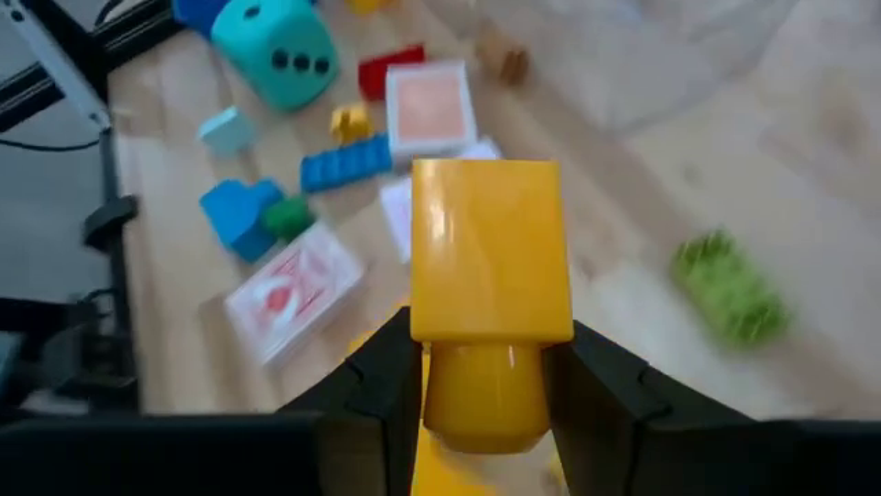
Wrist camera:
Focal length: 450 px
[request] Can you tell how far the white-and-red card near (285, 302) is from the camera? In mm, please. Just the number.
[reply] 318
[request] Determine whether the white-and-red card near (285, 302) is narrower than 54 mm.
[reply] no
